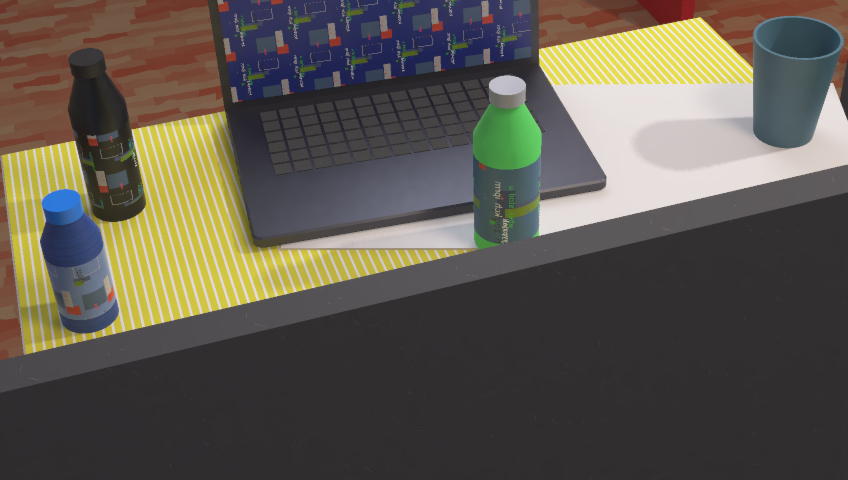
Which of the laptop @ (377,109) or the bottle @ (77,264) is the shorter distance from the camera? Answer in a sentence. Of the laptop @ (377,109) and the bottle @ (77,264), the lower depth value goes to the bottle.
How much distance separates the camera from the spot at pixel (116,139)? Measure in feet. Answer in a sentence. The spot at pixel (116,139) appears at a camera distance of 3.8 ft.
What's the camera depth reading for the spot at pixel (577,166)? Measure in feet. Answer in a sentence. Along the camera's viewing axis, the spot at pixel (577,166) is 4.0 ft out.
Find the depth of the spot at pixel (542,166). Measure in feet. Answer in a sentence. From where the picture was taken, the spot at pixel (542,166) is about 4.0 ft away.
